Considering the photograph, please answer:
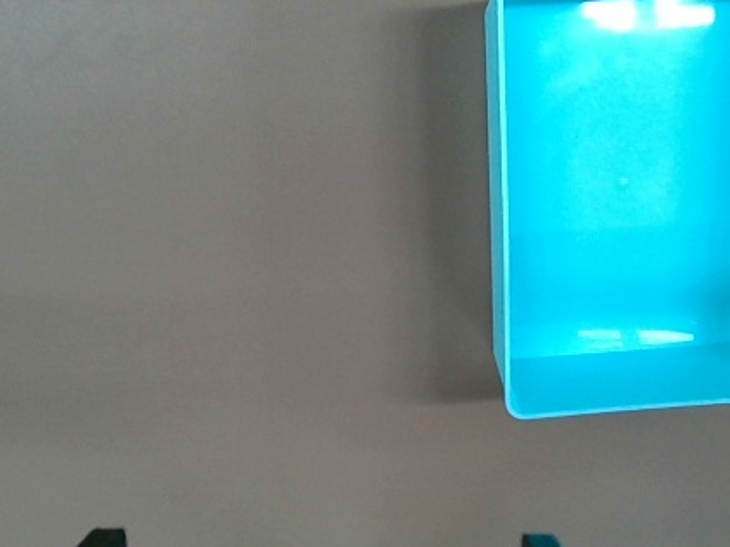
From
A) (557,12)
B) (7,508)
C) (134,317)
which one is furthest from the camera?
(7,508)

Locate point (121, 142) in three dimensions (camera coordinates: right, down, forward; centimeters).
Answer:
(-19.9, -10.7, 55.4)

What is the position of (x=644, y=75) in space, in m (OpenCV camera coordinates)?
(0.227, -0.160, 0.544)

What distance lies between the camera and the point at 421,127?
552mm

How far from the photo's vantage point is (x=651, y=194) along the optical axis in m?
0.565

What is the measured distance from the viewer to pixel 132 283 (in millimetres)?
580

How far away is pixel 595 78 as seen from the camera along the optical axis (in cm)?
54.5

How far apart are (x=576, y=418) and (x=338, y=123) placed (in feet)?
1.112

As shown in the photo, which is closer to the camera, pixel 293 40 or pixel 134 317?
pixel 293 40

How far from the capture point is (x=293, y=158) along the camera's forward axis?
557mm

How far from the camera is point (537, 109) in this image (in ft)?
1.805

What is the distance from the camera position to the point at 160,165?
1.831ft

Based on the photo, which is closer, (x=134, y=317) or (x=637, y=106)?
(x=637, y=106)

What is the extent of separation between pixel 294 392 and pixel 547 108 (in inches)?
12.83

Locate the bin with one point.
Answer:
(509, 194)

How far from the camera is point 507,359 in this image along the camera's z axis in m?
0.501

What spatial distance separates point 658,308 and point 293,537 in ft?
1.313

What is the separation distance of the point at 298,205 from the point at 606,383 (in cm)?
29.4
